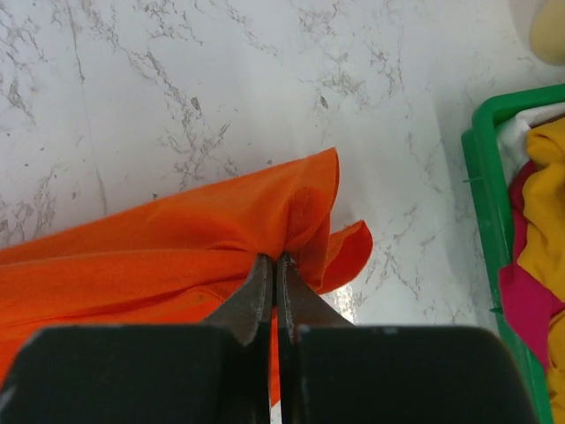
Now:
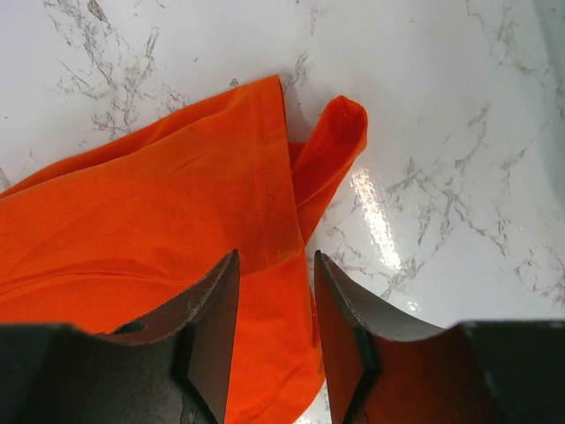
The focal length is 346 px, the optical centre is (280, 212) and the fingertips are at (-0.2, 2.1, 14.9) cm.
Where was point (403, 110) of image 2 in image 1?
[367, 199]
